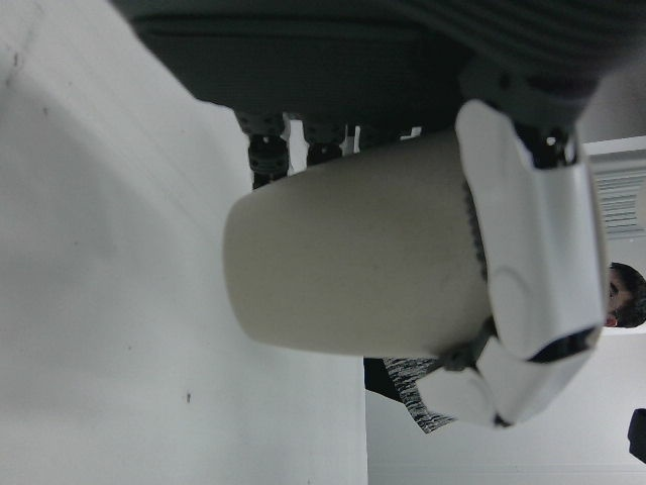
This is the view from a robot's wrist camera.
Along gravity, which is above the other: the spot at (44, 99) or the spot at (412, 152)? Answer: The one that's higher is the spot at (412, 152).
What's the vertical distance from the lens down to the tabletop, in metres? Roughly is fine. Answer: The lens's height over the tabletop is 0.18 m.
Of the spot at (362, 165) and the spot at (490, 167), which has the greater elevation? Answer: The one that's higher is the spot at (490, 167).
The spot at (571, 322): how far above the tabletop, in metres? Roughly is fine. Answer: Relative to the tabletop, the height of the spot at (571, 322) is 0.20 m.
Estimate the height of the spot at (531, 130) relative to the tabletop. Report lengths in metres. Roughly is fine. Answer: The spot at (531, 130) is 0.20 m above the tabletop.
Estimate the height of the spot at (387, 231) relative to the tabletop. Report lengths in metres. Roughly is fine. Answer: The spot at (387, 231) is 0.17 m above the tabletop.
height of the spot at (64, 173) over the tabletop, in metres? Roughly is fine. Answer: Relative to the tabletop, the height of the spot at (64, 173) is 0.00 m.
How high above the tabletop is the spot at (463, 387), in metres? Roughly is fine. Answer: Relative to the tabletop, the height of the spot at (463, 387) is 0.18 m.
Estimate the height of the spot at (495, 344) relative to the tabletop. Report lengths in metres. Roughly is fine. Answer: The spot at (495, 344) is 0.19 m above the tabletop.
